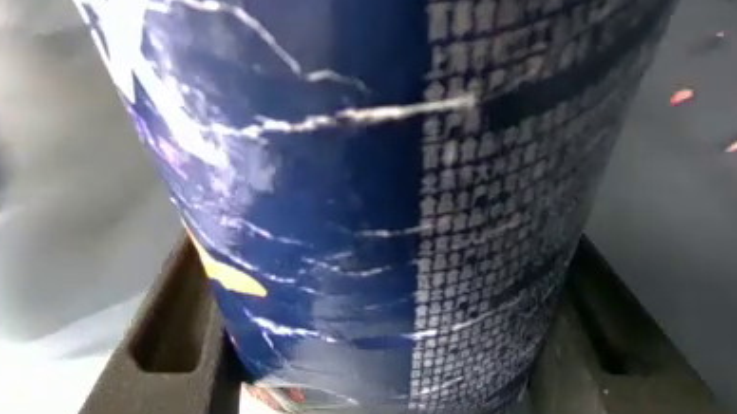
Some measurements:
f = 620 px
### The spot at (82, 350) closer than the spot at (663, 137)?
yes

### Compute the norm of the vector from the spot at (82, 350) to the spot at (21, 333). Give it in centimetres.
Best guess: 2.4 centimetres.

### Tell me the distance between the camera and the spot at (8, 253). Give it in centimetres.
Roughly 22.2 centimetres.

### I wonder if the spot at (29, 177) is further away from the camera than the spot at (21, 333).
yes

### What is the distance between the camera and the spot at (644, 183)? Give it in centimetres.
Close to 23.4 centimetres.

### Depth reading at the spot at (650, 280)? Give it in centimetres.
About 21.2 centimetres.

